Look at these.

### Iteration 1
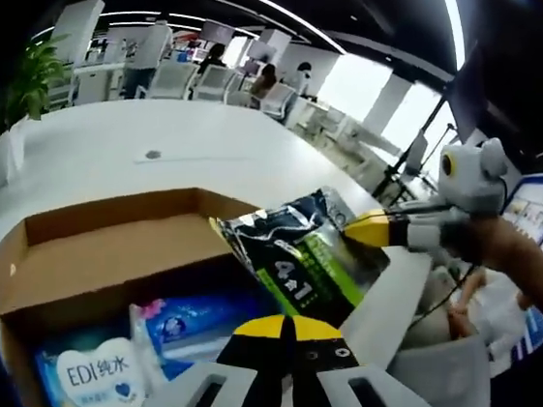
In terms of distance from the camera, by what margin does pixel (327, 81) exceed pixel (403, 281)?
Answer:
398.5 cm

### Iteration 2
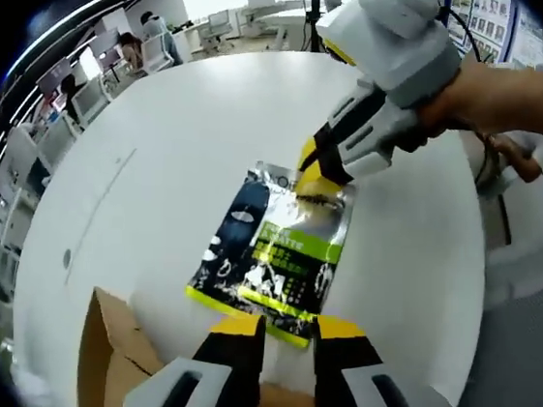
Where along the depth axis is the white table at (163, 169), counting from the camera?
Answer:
26.9 cm
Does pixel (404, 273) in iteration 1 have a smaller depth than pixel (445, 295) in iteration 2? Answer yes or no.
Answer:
no
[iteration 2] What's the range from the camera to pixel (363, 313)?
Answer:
14.2 cm

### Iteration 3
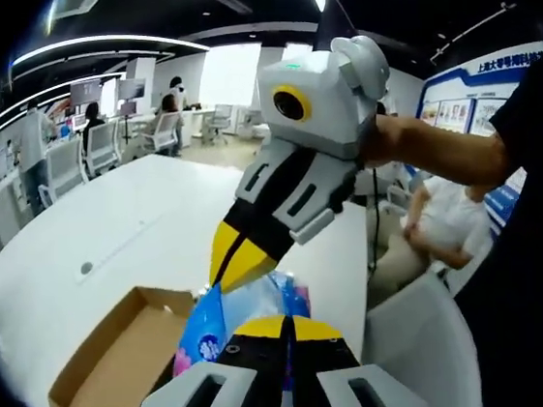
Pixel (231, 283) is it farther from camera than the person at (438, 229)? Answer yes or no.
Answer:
no
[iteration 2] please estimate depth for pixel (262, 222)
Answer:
19.6 cm
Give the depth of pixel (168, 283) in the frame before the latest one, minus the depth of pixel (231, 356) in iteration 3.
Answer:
11.8 cm
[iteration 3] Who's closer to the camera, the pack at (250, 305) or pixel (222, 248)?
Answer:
the pack at (250, 305)
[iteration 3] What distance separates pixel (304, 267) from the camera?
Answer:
43.5 cm
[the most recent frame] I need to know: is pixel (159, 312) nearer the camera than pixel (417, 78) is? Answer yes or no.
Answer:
yes
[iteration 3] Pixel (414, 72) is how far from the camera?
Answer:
273.9 cm
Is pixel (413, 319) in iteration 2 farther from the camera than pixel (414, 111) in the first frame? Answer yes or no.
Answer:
no
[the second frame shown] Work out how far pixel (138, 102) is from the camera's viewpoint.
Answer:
46.5 cm
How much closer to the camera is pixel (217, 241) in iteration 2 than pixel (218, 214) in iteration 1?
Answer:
6.8 cm
